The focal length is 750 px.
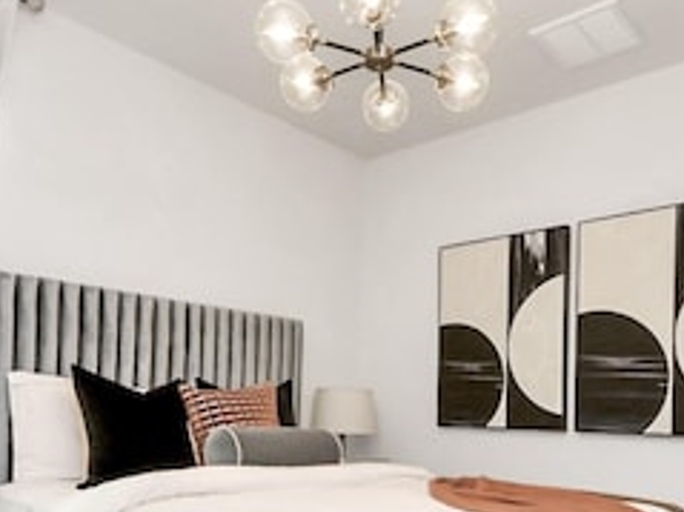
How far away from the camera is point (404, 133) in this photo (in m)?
4.20

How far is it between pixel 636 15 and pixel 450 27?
1450 mm

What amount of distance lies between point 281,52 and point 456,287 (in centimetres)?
215

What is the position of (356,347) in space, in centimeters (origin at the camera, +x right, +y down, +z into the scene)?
(9, 56, 436)

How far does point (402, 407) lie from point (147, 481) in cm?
227

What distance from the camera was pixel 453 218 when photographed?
4039 millimetres

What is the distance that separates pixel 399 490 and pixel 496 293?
1.65 m

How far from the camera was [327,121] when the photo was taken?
4137 millimetres

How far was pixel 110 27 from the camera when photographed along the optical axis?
11.0 ft

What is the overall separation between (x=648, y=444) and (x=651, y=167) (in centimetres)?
121

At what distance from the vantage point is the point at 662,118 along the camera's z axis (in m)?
3.34

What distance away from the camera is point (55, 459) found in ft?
8.66

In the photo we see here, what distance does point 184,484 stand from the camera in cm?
200

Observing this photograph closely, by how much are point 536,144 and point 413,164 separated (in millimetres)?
773

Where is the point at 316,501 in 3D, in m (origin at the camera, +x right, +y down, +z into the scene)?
(-0.07, 0.67, 1.95)

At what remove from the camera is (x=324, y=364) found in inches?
164

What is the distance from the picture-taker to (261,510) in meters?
1.79

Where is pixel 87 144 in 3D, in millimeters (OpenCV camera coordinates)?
(-1044, -426, 3301)
